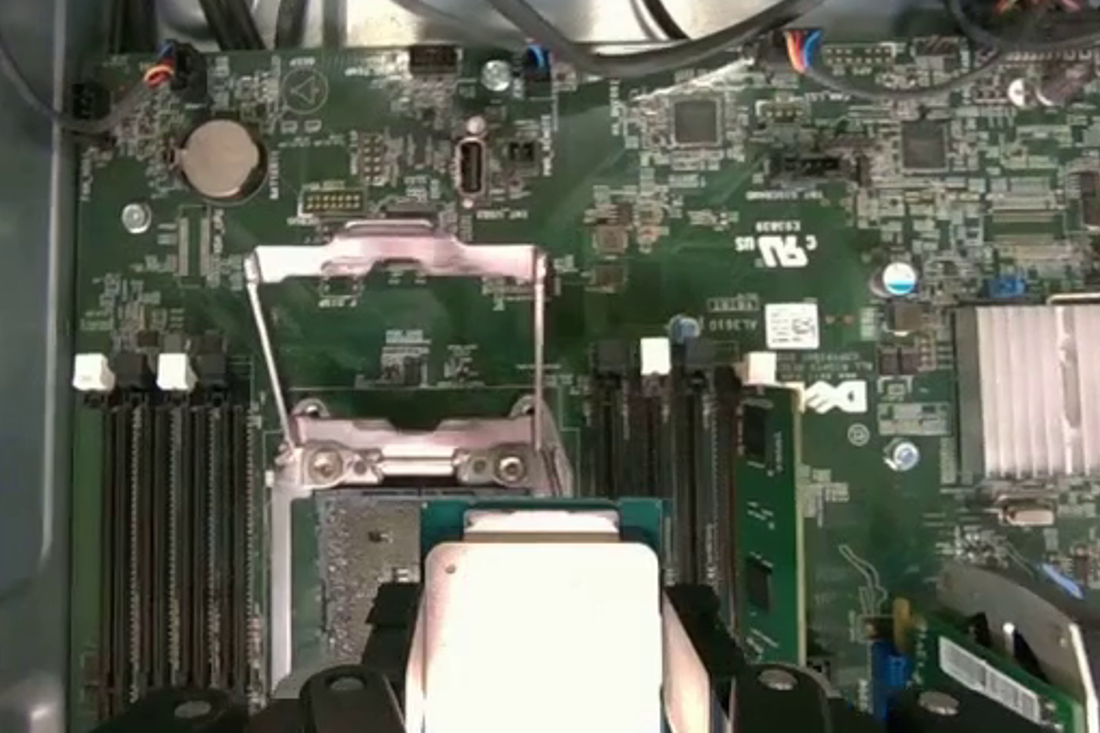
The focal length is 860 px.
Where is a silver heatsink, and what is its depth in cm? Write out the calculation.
Location: (1060, 382)
Edge pixels: (1059, 307), (1064, 475)
Span in pixels = sqrt((1064 - 1059)^2 + (475 - 307)^2) = 168 px
Physical span: about 4.0 cm
Depth = focal length * physical span / span in pixels = 860 * 4.0 / 168 = 20.5 cm
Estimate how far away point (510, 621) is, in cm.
15.1
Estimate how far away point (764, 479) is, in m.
0.193
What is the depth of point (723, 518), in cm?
20.9
